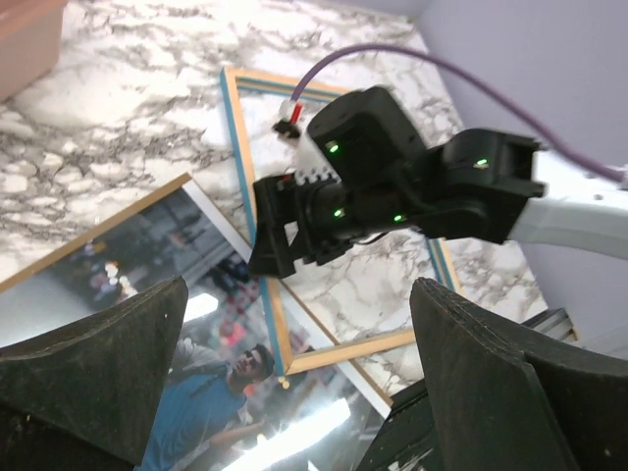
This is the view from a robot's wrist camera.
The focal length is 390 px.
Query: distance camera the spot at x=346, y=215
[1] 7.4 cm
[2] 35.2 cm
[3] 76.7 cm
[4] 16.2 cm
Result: [2]
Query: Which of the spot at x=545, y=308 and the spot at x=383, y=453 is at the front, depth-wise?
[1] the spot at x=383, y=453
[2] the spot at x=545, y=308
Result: [1]
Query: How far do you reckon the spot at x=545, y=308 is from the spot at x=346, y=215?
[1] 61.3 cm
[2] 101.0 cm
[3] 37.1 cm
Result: [1]
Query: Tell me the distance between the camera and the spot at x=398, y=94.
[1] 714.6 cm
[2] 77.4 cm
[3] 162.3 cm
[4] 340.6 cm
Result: [2]
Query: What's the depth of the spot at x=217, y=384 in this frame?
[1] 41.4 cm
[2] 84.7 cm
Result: [1]
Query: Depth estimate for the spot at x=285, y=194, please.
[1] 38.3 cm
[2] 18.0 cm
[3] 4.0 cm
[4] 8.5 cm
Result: [1]
